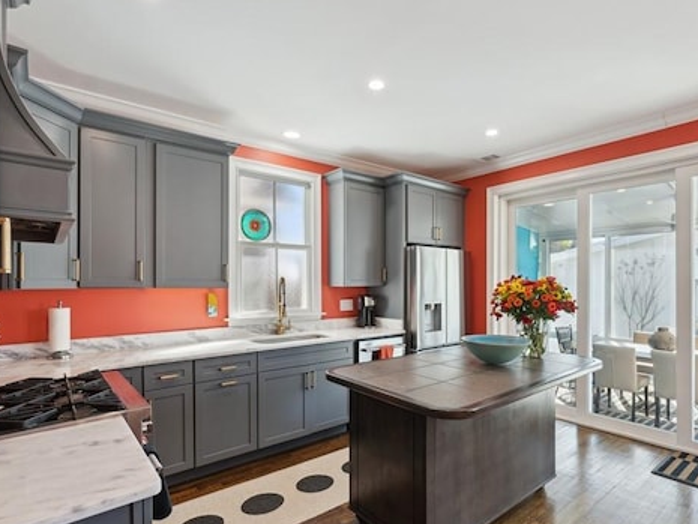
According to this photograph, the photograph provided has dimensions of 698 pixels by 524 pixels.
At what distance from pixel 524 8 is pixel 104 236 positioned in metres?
2.90

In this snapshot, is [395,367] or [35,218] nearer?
[35,218]

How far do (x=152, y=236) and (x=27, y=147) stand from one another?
1.66 meters

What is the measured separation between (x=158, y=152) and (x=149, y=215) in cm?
47

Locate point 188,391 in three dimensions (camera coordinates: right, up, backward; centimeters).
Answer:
(-108, -89, -280)

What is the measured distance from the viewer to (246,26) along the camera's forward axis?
2221 millimetres

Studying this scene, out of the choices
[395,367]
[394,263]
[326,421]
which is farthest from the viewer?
[394,263]

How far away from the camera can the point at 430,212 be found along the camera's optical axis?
14.4ft

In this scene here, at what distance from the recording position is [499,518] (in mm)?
2189

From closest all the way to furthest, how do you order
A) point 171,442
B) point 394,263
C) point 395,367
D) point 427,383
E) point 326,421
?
point 427,383 < point 395,367 < point 171,442 < point 326,421 < point 394,263

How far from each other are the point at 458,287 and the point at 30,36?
3.91m

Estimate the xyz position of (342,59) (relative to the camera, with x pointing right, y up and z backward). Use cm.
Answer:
(-2, 122, -249)

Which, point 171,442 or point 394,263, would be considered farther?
point 394,263

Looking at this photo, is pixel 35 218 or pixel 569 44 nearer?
pixel 35 218

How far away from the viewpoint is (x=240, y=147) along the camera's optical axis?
3.81 meters

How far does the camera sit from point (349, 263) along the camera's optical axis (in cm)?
412

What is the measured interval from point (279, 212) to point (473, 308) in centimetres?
245

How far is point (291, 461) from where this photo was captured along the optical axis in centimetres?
309

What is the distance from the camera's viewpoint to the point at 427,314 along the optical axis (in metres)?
4.13

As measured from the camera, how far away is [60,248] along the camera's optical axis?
269cm

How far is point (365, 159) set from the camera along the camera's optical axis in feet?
14.6

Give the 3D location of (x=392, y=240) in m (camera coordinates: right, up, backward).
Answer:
(0.49, 0.22, -4.30)

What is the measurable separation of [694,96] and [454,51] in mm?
1934
